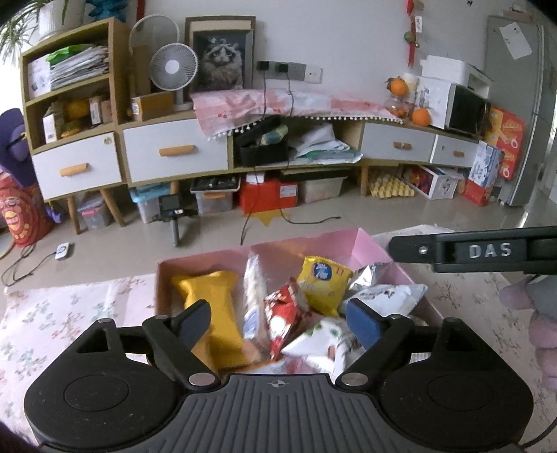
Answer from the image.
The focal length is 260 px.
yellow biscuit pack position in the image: x=324, y=283
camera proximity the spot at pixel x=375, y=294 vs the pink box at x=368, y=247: The spot at pixel x=375, y=294.
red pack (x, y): x=285, y=313
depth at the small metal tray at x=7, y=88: Small metal tray not found.
